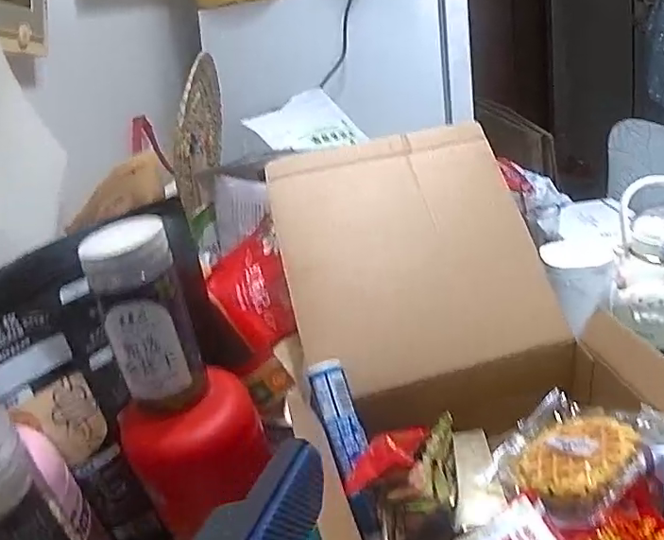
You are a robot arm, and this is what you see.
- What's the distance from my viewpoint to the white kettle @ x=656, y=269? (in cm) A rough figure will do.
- The white kettle @ x=656, y=269 sits about 54 cm away.
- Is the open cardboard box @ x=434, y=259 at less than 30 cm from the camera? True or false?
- false
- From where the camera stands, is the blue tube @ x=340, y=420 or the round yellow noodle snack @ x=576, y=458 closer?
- I'd say the round yellow noodle snack.
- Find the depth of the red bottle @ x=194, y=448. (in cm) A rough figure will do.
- It's 35 cm away.
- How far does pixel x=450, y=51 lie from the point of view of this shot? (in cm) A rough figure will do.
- 101 cm, roughly.
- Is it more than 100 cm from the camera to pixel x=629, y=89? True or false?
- true
